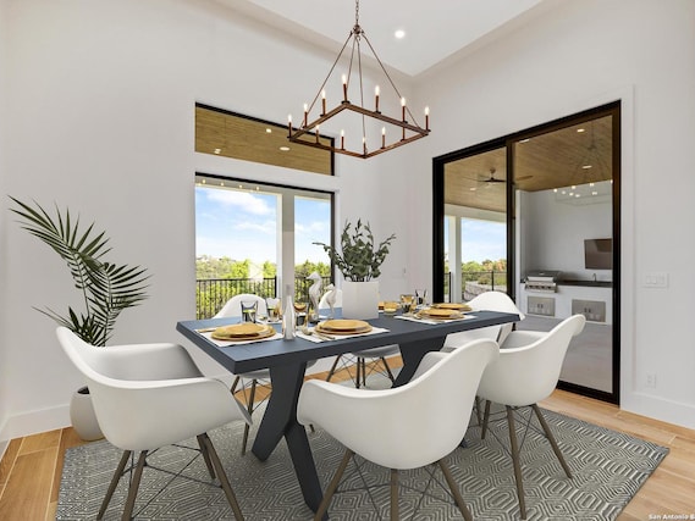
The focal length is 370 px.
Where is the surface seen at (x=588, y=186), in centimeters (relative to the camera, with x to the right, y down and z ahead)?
(203, -63, 302)

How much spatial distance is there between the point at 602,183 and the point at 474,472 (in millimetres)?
2454

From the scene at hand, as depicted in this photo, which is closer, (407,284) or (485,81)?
(485,81)

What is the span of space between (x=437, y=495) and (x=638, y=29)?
11.2ft

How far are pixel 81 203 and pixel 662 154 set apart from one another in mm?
4144

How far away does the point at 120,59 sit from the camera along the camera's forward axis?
2852 millimetres

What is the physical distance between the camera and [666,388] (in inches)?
97.6

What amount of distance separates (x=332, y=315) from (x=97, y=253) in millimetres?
1830

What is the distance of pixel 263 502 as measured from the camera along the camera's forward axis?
5.66ft

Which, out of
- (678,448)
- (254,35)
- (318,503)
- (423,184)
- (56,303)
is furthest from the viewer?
(423,184)

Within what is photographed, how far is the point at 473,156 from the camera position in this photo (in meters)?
4.00

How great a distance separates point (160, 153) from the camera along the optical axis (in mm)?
2999

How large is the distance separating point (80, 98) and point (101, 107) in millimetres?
133

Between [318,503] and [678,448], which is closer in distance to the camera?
[318,503]

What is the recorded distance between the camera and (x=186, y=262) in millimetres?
3113

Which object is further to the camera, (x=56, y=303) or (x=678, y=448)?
(x=56, y=303)

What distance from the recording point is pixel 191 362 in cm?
199

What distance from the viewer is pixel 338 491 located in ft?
5.91

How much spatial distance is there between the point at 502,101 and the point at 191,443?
3863mm

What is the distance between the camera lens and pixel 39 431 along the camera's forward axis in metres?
2.56

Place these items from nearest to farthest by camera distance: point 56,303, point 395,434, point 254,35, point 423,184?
point 395,434 < point 56,303 < point 254,35 < point 423,184

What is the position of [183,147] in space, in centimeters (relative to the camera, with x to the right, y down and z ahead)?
(-134, -93, 309)

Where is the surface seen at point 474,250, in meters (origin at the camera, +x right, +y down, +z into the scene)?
(1.47, -0.11, 4.17)
